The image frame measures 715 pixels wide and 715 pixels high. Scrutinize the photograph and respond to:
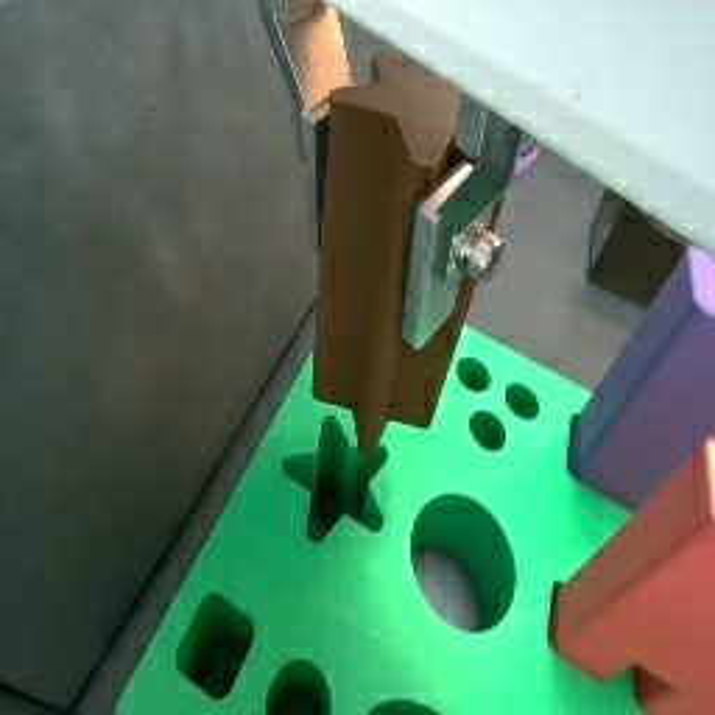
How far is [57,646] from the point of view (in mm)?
201

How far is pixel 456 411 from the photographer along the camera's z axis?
259 millimetres

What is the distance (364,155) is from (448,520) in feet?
0.554

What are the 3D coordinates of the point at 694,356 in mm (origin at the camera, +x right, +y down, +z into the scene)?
(144, -1, 181)

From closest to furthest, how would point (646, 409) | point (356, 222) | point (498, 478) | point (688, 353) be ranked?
point (356, 222), point (688, 353), point (646, 409), point (498, 478)

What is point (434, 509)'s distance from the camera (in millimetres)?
238

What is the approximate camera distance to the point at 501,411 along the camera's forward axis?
10.34 inches

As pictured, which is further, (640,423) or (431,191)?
(640,423)

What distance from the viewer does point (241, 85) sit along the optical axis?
317 millimetres

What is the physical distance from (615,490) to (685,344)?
8.1 cm

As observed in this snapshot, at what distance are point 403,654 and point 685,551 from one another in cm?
11.0

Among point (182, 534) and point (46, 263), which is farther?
point (182, 534)

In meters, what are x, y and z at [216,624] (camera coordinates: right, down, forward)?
(-0.063, 0.094, 0.207)

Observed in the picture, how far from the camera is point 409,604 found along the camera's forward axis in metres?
0.200

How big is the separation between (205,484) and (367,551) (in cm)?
11.5

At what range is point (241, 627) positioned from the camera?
203 mm

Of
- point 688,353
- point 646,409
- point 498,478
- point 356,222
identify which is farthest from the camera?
point 498,478

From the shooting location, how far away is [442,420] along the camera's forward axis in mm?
254

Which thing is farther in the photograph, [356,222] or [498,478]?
[498,478]

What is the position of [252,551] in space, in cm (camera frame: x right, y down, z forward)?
(-4.5, 6.7, 20.4)

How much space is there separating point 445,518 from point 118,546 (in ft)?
0.575

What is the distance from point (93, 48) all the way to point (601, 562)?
318 mm

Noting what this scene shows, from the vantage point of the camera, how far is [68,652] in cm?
20.4
